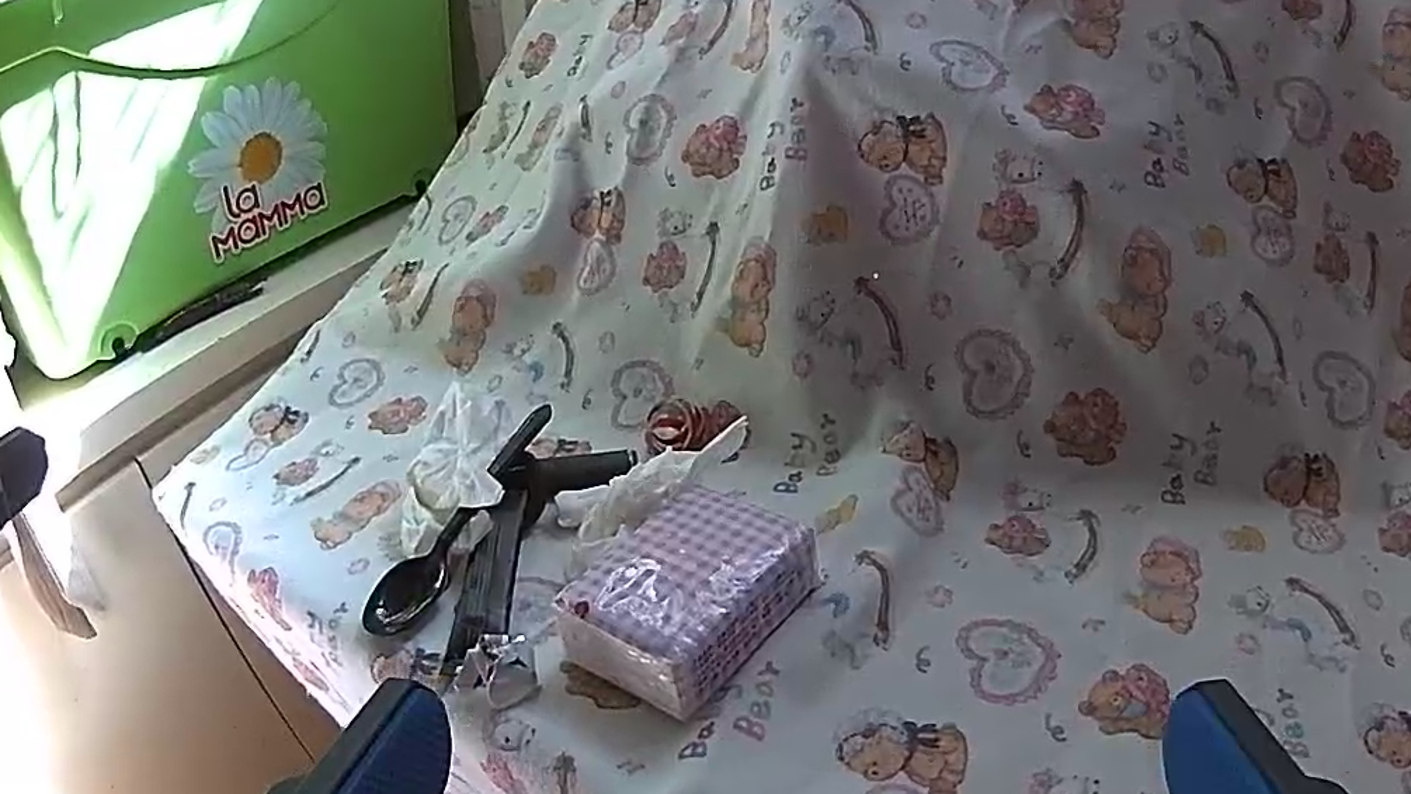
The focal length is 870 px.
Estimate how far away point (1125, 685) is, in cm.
24.7
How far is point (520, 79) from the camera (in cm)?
49.9
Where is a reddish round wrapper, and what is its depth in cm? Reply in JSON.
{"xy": [677, 423], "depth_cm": 36.1}
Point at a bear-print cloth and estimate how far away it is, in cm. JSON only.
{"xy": [1091, 363], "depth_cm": 32.5}
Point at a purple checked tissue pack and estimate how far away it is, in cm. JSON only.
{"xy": [688, 595], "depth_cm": 25.1}
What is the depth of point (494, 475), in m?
0.317
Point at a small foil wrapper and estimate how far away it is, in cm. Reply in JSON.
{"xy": [501, 664], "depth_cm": 24.7}
